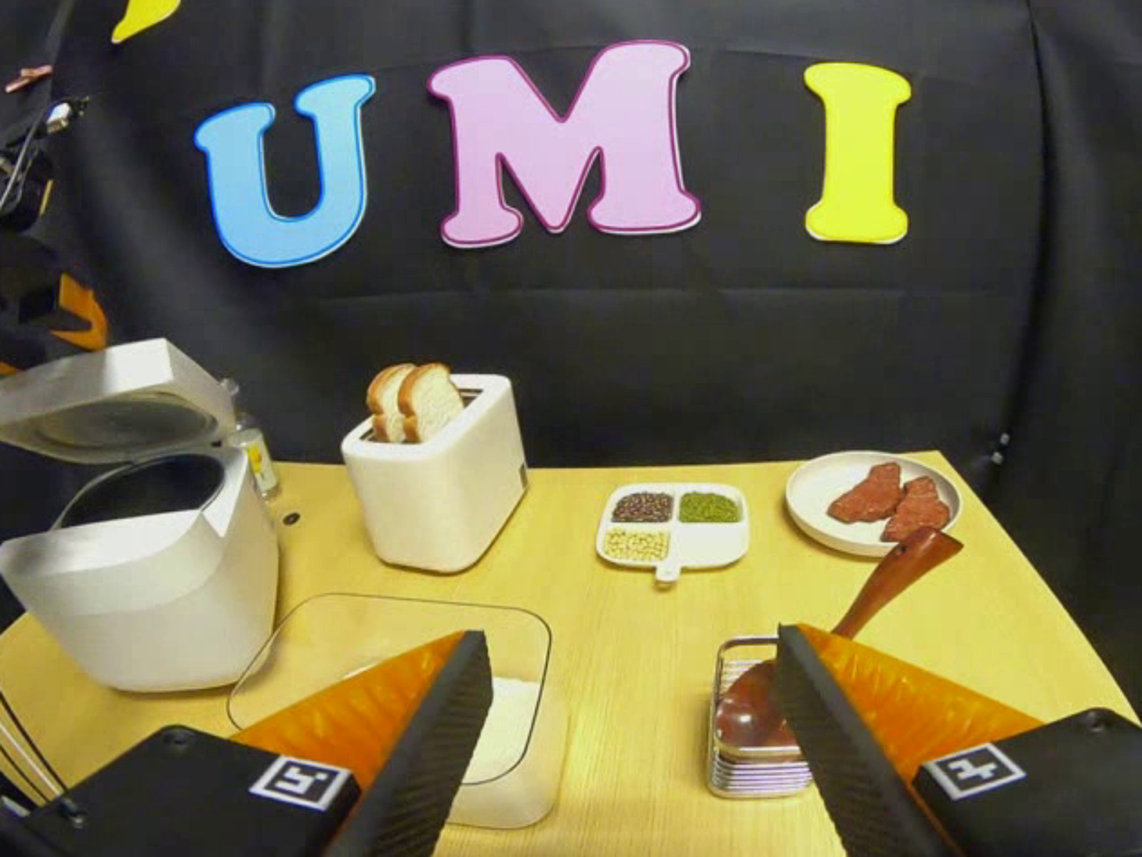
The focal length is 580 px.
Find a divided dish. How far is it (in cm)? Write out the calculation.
Location: (674, 527)
Opposite edges: (597, 534), (748, 534)
Span in the image = 748 - 597 = 151 px
Actual span: about 16.1 cm
Distance = focal length * actual span / span in the image = 580 * 16.1 / 151 = 61.8 cm
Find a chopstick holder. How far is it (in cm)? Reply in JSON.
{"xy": [745, 758], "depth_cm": 25.8}
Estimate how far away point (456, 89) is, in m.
0.68
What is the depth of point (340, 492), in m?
0.72
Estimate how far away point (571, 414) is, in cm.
85.1
